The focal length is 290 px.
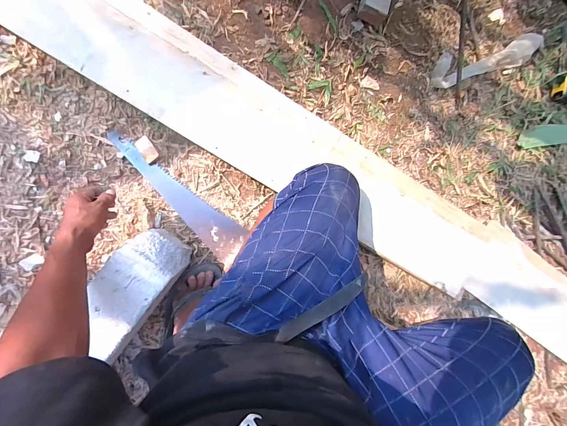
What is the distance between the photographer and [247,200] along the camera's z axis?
71.4 cm

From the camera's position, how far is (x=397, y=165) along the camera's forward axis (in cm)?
79.0

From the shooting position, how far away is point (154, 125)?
686 mm

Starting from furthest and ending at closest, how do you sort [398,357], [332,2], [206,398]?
1. [332,2]
2. [398,357]
3. [206,398]

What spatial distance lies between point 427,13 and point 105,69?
2.690ft

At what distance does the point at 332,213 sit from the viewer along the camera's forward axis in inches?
19.40

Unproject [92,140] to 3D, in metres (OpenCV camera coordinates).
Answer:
(-0.439, -0.167, 0.664)

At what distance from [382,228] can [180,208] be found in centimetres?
48.4

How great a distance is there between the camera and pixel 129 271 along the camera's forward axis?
482 millimetres

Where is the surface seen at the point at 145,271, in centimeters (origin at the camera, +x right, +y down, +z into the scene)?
(-23.2, 9.8, 48.5)

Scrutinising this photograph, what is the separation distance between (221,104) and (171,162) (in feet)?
0.632

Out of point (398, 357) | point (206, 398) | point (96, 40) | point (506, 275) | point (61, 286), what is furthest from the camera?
point (506, 275)

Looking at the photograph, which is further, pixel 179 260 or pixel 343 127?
pixel 343 127

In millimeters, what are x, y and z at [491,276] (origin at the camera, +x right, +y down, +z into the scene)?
(600, 184, 835)

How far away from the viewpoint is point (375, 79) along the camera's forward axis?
29.82 inches

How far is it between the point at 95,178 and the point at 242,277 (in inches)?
18.08

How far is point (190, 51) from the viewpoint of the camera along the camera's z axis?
605 mm

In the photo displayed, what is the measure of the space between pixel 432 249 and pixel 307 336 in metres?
0.430

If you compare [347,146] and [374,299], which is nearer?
[347,146]

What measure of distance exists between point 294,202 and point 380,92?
1.523 ft

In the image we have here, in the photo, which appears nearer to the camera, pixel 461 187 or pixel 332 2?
pixel 332 2

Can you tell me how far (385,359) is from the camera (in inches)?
17.50

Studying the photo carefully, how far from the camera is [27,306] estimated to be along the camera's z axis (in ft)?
1.090
